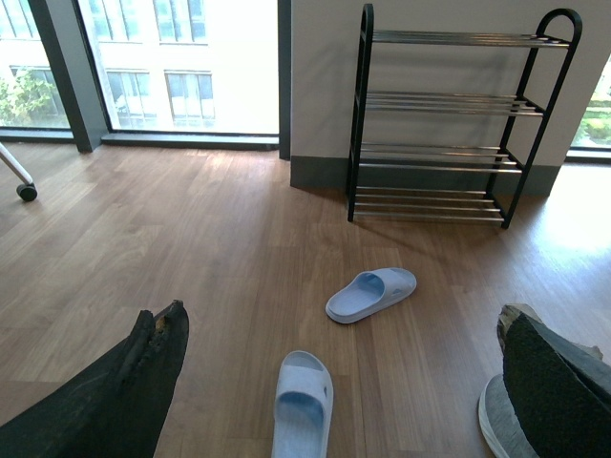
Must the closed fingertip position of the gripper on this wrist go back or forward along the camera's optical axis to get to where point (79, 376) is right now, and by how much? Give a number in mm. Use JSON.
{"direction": "back", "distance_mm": 31}

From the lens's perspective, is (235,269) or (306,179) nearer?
(235,269)

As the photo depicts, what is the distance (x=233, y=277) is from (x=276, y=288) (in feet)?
0.370

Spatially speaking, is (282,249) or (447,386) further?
(282,249)

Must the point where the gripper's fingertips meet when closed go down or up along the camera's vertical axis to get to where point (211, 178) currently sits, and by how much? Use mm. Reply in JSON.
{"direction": "up", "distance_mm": 224}

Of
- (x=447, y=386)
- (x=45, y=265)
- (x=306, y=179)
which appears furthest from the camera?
(x=306, y=179)

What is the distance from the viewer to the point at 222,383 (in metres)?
0.684

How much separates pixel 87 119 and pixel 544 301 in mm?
1735

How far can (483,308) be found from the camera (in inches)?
33.47

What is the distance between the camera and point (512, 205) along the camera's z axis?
111.7 centimetres

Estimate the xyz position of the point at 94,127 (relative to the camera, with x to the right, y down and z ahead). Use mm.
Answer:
(-899, -458, 1617)

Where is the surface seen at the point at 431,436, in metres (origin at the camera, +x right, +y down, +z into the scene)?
(0.204, 0.327, 0.612)

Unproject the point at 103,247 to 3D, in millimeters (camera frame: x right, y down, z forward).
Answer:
(-537, 35, 1010)

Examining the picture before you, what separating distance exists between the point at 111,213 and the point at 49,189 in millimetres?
316

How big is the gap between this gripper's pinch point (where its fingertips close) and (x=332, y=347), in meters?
0.681

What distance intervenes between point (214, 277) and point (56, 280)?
0.371m

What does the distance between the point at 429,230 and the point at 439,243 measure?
72mm

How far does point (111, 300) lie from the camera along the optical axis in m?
0.845

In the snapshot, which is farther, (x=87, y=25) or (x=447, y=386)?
(x=87, y=25)

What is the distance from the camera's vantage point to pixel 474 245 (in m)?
1.060

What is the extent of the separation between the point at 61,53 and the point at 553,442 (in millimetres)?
1792

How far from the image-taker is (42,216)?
1.132 meters

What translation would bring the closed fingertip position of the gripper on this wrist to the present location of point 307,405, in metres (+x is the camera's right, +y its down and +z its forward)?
(-0.005, 0.234, 0.464)

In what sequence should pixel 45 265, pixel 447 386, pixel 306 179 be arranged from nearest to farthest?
pixel 447 386 < pixel 45 265 < pixel 306 179

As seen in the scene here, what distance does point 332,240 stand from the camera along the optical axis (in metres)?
1.068

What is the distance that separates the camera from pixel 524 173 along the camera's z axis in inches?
41.32

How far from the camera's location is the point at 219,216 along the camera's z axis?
1.163 m
